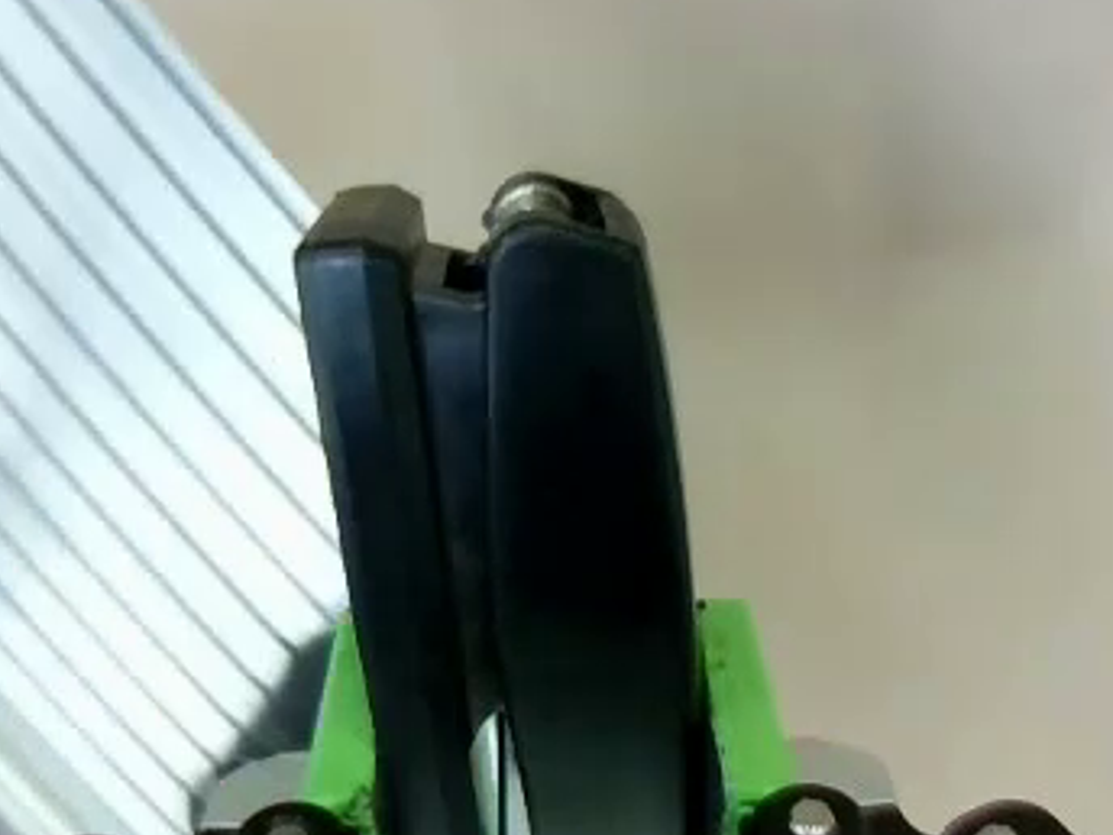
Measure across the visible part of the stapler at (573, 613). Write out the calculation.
True span ≈ 3.4 cm
Edge pixels: (357, 647), (692, 595)
Apparent span = √((692 − 357)² + (647 − 595)²) = 339 px
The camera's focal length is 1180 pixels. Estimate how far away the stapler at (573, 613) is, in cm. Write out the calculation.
Distance = focal length × true span ÷ apparent span = 1180 × 3.4 ÷ 339 = 11.8 cm
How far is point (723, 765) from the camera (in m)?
0.114
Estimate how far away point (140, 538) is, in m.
0.537
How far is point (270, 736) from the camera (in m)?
0.555
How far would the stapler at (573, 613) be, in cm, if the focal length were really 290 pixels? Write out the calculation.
Distance = focal length × true span ÷ apparent span = 290 × 3.4 ÷ 339 = 2.9 cm
